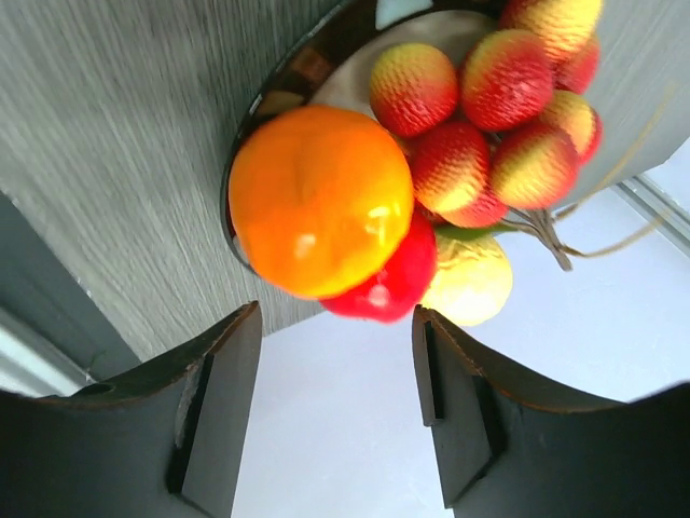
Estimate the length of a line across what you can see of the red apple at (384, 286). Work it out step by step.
True size ≈ 6.5 cm
Edge pixels: (352, 318), (435, 237)
Size in pixels = √((435 − 352)² + (318 − 237)²) = 116 px
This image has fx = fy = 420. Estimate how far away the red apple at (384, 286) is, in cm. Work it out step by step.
Distance = focal length × true size / size in pixels = 420 × 6.5 / 116 = 23.5 cm
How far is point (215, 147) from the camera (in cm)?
19.9
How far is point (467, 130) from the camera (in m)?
0.176
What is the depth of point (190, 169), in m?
0.202
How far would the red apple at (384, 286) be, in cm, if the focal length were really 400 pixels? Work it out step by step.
Distance = focal length × true size / size in pixels = 400 × 6.5 / 116 = 22.4 cm
